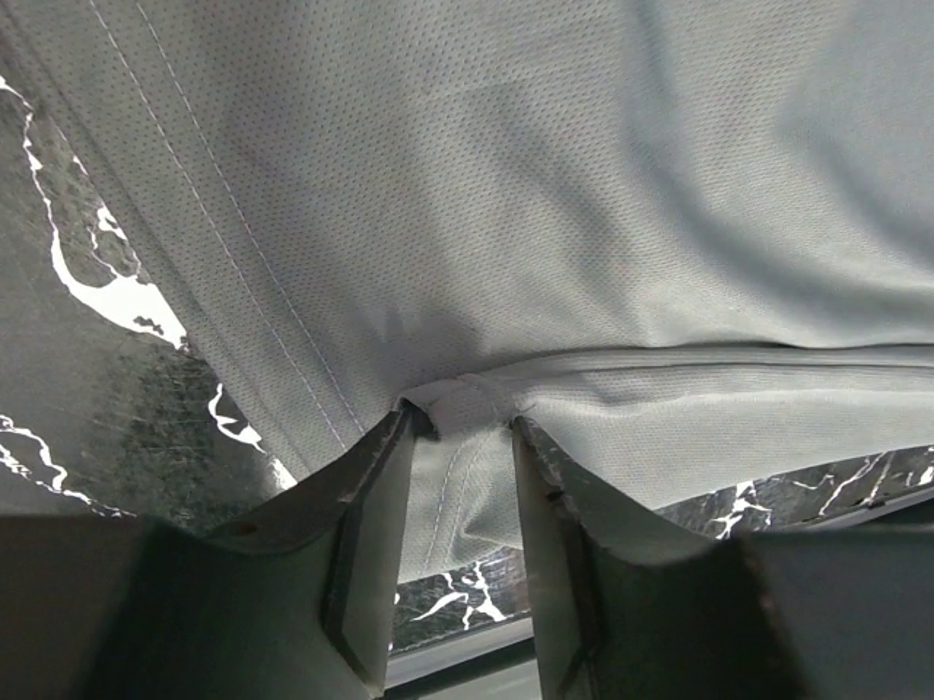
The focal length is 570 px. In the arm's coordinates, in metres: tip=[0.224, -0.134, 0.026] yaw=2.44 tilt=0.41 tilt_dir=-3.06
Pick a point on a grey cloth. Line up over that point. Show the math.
Grey cloth: pixel (634, 225)
Spot straight below the gripper: (457, 419)
Gap right in the image ≈ 0.048 m
Gap up in the image ≈ 0.047 m
Image right, in the arm's axes = (cos(yaw), sin(yaw)) = (cos(2.44), sin(2.44)) = (-0.764, 0.645)
Image up, in the arm's axes = (-sin(yaw), cos(yaw)) = (-0.645, -0.764)
Move = gap right · image right + gap up · image up = 0.048 · (-0.764, 0.645) + 0.047 · (-0.645, -0.764) = (-0.067, -0.005) m
New position = tip + move = (0.224, -0.134) + (-0.067, -0.005) = (0.157, -0.139) m
Length of the move = √((-0.067)² + (-0.005)²) = 0.067 m
Lined up already (within 0.02 m)? 0.067 ≥ 0.02, so no
